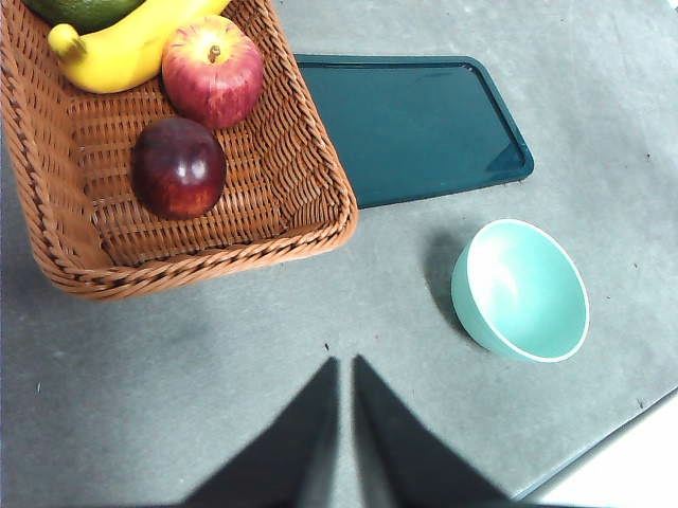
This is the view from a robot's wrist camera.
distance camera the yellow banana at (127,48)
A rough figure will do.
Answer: About 33 cm.
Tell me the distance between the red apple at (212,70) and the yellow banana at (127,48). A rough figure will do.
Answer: About 6 cm.
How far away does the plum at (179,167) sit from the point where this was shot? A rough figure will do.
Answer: About 29 cm.
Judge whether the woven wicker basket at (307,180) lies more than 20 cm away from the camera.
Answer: Yep.
